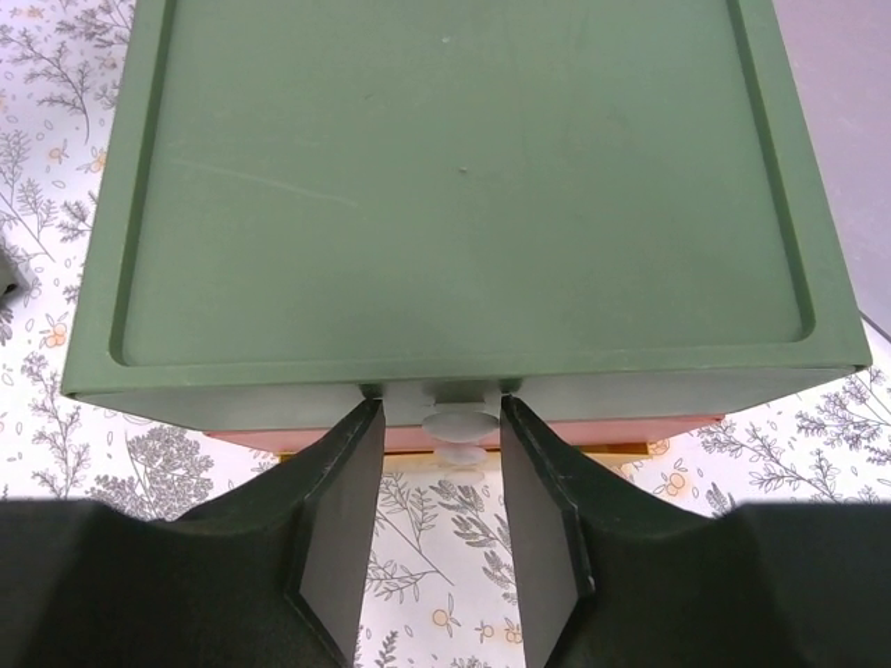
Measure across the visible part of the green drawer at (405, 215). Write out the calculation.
Real size ~ 18.1 cm
Edge pixels: (98, 215), (829, 215)
Size in the image = 829 - 98 = 731 px
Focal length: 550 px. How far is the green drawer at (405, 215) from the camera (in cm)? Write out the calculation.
Distance from the camera = focal length * real size / size in the image = 550 * 18.1 / 731 = 13.6 cm
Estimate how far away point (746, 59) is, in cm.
14.4
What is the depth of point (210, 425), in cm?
17.7
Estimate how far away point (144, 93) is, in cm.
14.7
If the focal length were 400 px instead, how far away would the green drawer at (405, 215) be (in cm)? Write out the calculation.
Distance from the camera = focal length * real size / size in the image = 400 * 18.1 / 731 = 9.9 cm
